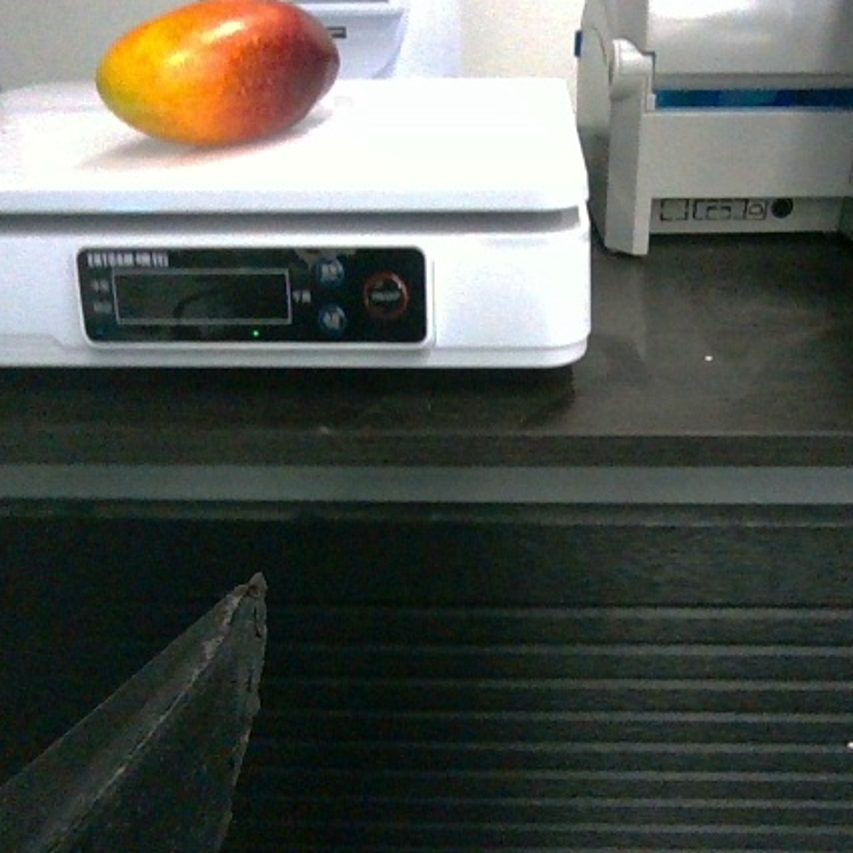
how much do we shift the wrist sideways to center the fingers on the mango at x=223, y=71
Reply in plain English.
Laterally, the mango at x=223, y=71 lies away from the gripper tips by 13.0 cm left.
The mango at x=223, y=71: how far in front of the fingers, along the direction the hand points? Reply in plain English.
The remaining forward travel before the fingers are even with the mango at x=223, y=71 is 27.6 cm.
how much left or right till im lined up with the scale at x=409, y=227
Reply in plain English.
Laterally, the scale at x=409, y=227 lies away from the gripper tips by 5.1 cm left.
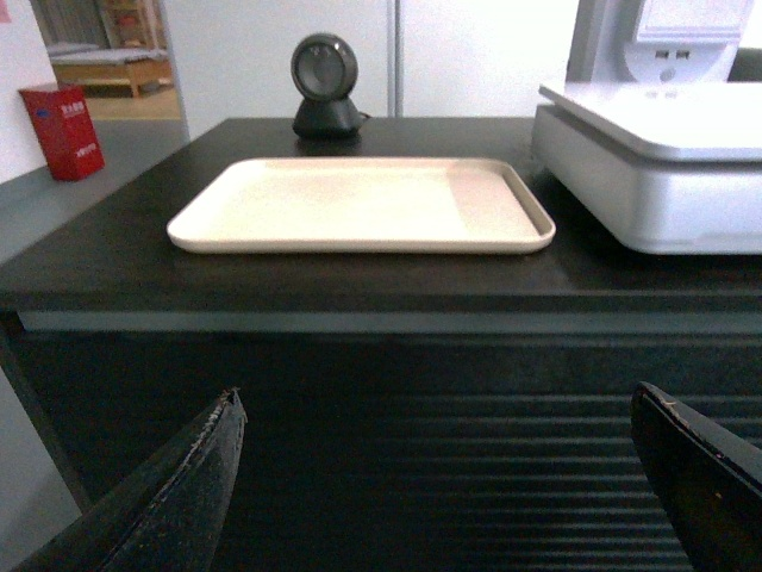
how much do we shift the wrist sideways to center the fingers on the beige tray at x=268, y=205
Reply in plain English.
Laterally, the beige tray at x=268, y=205 lies away from the gripper tips by 12.8 cm left.
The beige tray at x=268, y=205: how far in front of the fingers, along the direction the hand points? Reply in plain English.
The remaining forward travel before the fingers are even with the beige tray at x=268, y=205 is 37.3 cm.
